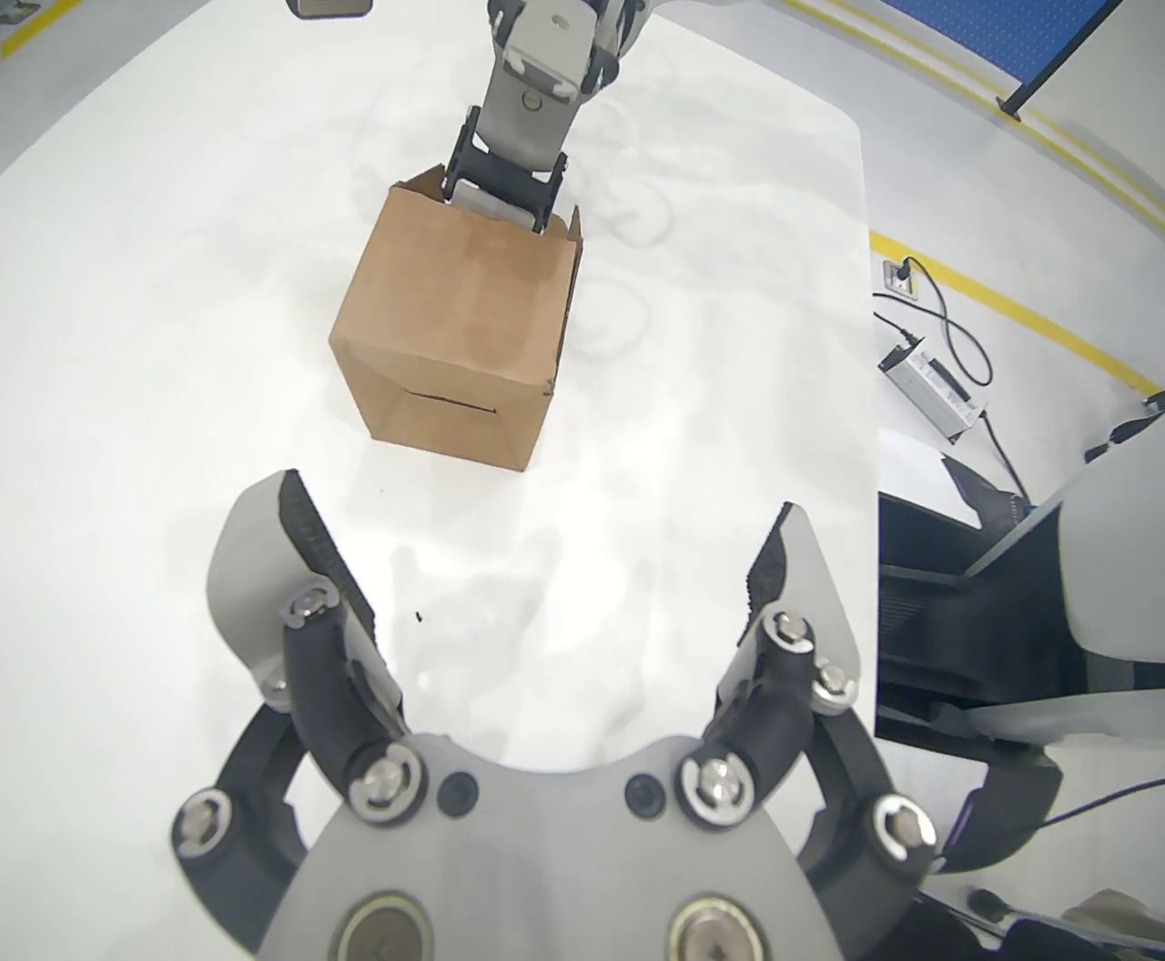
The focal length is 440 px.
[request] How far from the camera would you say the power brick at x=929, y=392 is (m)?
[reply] 1.144 m
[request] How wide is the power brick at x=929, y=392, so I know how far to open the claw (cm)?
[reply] 12.8 cm
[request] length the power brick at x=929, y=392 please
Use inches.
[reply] 11.4 in
